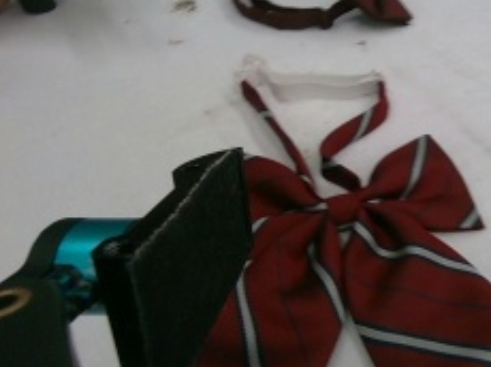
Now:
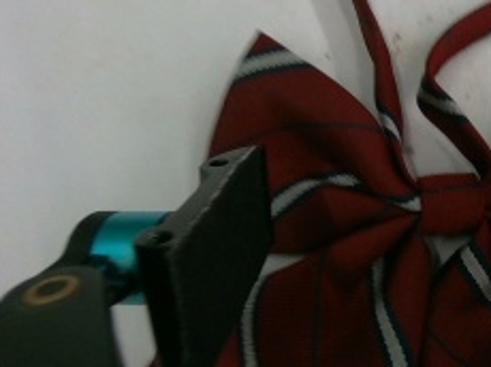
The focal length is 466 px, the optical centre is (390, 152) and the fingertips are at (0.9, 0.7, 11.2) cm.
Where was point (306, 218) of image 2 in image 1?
[267, 234]
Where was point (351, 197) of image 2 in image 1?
[290, 216]
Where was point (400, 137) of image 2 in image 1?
[312, 184]
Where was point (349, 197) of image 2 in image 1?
[289, 216]
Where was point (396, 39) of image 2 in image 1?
[305, 152]
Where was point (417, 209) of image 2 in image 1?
[324, 208]
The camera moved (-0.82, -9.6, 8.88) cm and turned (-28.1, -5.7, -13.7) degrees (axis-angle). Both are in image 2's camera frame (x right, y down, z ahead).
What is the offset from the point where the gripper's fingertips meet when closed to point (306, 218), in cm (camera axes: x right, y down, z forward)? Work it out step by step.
Match in image 1: (267, 234)
Lens distortion: small
Corrected for the turn = (267, 234) rotated by (28.1, 5.7, 13.7) degrees = (323, -25)
Shift in y = -25 - 218 = -243 px
Pixels from centre = -25 - 152 = -177 px
Depth = (focal length * move down - pixels from centre * move ahead) / shift = (466 * (-9.6) - (-177) * 8.88) / (-243) = (-4473.6 - (-1571.76)) / (-243) = -2901.84 / (-243) = 11.9 cm
Right of the camera = (x - centre x) * depth / focal length = (306 - 390) * 11.9 / 466 = -2.1 cm
Down from the camera = (y - centre y) * depth / focal length = (218 - 152) * 11.9 / 466 = 1.7 cm
From the fingertips = (right, down, depth) - fingertips = (-2.1, 1.7, 11.9) - (0.9, 0.7, 11.2) = (-3.0, 1.0, 0.7) cm
Between the fingers? maybe
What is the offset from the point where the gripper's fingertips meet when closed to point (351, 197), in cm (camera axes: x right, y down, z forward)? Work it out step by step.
Match in image 1: (290, 216)
Lens distortion: small
Corrected for the turn = (290, 216) rotated by (28.1, 5.7, 13.7) degrees = (349, -39)
Shift in y = -39 - 197 = -236 px
Pixels from centre = -39 - 152 = -191 px
Depth = (focal length * move down - pixels from centre * move ahead) / shift = (466 * (-9.6) - (-191) * 8.88) / (-236) = (-4473.6 - (-1696.08)) / (-236) = -2777.52 / (-236) = 11.8 cm
Right of the camera = (x - centre x) * depth / focal length = (351 - 390) * 11.8 / 466 = -1.0 cm
Down from the camera = (y - centre y) * depth / focal length = (197 - 152) * 11.8 / 466 = 1.1 cm
From the fingertips = (right, down, depth) - fingertips = (-1.0, 1.1, 11.8) - (0.9, 0.7, 11.2) = (-1.9, 0.4, 0.6) cm
Between the fingers? yes
